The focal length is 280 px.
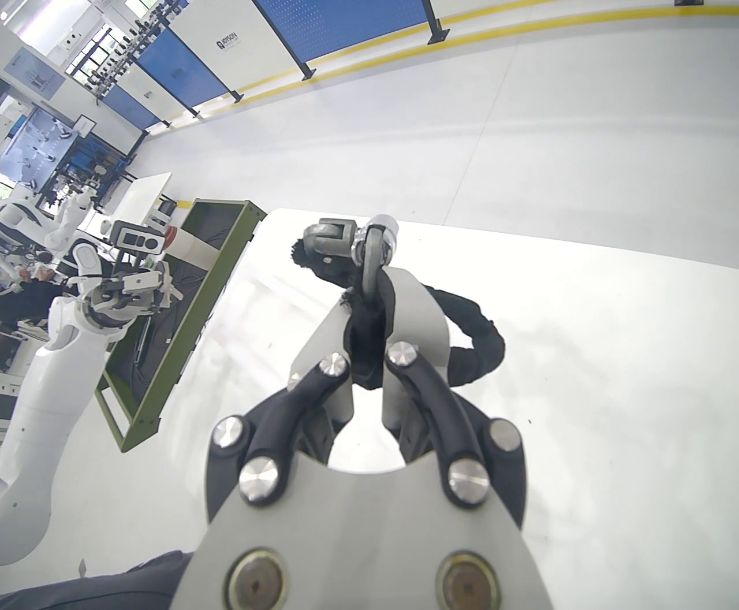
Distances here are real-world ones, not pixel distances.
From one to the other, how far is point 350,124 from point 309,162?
16.48 inches

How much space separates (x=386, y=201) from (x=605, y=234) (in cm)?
104.4

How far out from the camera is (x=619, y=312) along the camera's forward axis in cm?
28.8

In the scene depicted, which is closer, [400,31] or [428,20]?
[428,20]

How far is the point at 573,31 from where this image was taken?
140.3 cm

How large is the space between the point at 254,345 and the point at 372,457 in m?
0.288

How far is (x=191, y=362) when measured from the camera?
613 mm

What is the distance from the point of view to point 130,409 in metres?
0.703

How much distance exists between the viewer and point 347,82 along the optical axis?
7.641 feet

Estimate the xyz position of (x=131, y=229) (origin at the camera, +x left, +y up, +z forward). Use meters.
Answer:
(0.344, 0.094, 0.385)

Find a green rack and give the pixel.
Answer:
[174, 324]

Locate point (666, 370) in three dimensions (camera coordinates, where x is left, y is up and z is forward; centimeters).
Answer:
(-29.6, -7.6, 25.2)

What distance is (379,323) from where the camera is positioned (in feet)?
0.387

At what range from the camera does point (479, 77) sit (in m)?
1.618

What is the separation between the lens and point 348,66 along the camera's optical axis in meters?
2.413

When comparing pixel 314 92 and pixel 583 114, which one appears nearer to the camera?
pixel 583 114

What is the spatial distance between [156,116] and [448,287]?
20.205ft

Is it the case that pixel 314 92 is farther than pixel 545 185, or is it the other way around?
pixel 314 92
